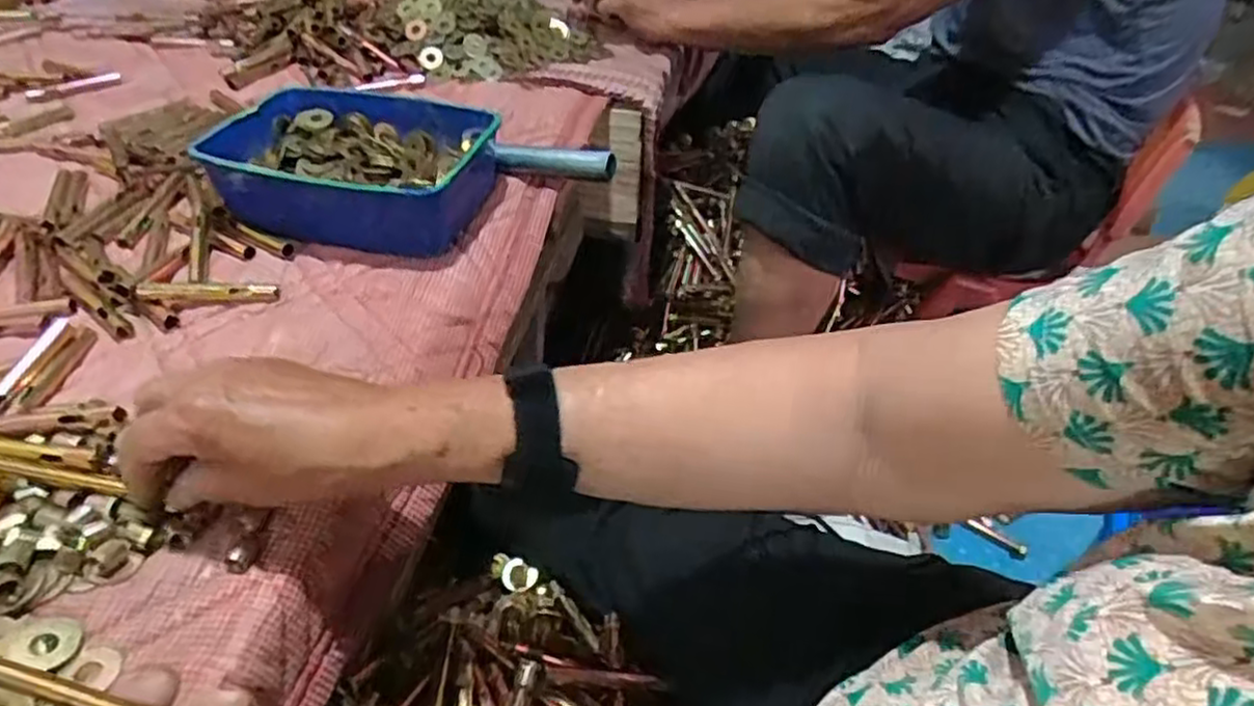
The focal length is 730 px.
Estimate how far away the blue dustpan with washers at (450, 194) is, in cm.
58.5
